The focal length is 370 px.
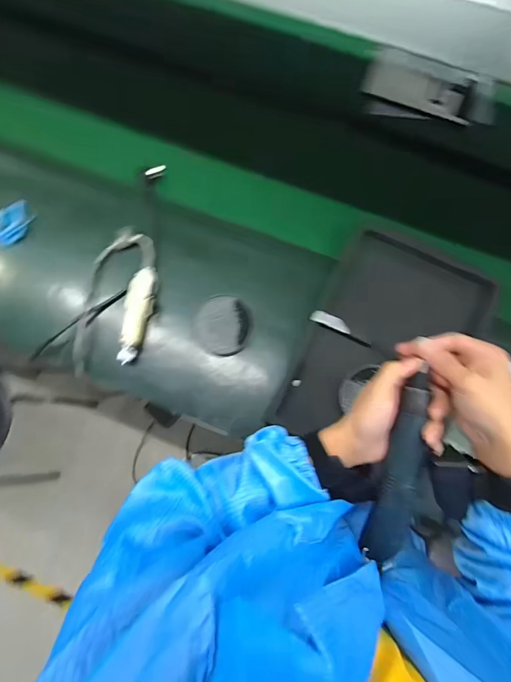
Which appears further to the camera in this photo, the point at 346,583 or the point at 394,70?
the point at 394,70

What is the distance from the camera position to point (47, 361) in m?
0.70

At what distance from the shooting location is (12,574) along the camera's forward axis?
1.29 m

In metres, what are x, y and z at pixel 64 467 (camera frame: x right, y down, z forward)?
(-0.706, 0.470, 1.367)

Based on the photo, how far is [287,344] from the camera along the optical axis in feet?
2.51

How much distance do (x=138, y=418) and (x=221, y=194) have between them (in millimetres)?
895

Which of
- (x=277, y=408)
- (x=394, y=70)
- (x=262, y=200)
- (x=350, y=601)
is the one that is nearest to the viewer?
(x=350, y=601)

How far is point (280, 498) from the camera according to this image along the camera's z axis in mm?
353

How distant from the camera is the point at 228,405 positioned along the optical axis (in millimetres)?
680

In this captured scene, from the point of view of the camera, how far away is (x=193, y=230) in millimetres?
770

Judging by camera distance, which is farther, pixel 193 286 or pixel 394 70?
pixel 394 70

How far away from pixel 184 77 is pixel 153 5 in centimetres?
10.6

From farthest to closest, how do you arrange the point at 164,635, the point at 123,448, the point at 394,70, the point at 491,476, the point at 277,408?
the point at 123,448, the point at 394,70, the point at 277,408, the point at 491,476, the point at 164,635

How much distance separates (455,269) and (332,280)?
0.23 metres

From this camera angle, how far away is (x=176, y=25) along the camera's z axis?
62.3 cm

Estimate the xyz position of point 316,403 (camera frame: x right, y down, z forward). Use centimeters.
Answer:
(11.8, 12.0, 70.9)

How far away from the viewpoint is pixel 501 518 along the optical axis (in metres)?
0.33

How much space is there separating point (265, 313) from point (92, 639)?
0.63 m

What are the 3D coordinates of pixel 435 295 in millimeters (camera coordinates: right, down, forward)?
(343, -86, 703)

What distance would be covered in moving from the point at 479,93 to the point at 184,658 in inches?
44.43

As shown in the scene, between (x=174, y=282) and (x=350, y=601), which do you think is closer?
(x=350, y=601)

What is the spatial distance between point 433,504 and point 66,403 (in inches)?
50.91

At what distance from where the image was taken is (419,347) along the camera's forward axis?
367 millimetres
